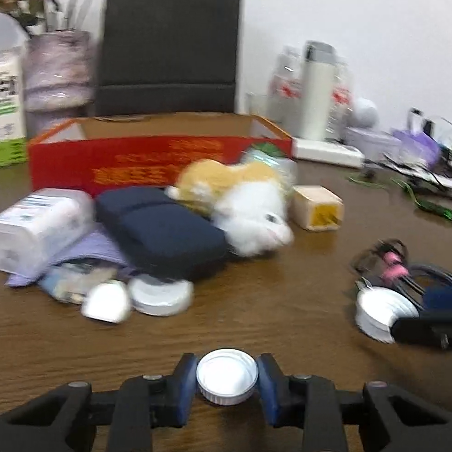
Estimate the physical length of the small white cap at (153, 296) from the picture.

About 0.041 m

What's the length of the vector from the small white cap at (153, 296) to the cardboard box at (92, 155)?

About 0.237 m

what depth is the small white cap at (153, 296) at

About 0.216 m

